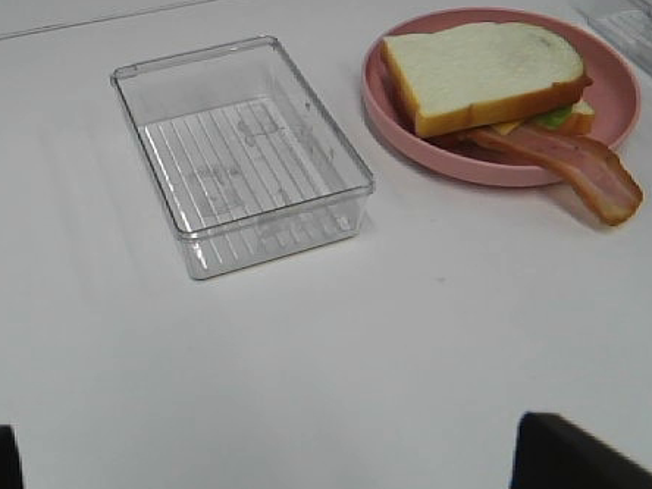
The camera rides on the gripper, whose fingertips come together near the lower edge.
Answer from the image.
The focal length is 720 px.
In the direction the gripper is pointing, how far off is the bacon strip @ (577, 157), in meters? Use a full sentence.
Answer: The approach depth from the fingertips to the bacon strip @ (577, 157) is about 0.386 meters.
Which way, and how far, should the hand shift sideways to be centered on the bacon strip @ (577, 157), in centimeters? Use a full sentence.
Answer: The lateral move that lines the hand up with the bacon strip @ (577, 157) is 21.8 centimeters to the right.
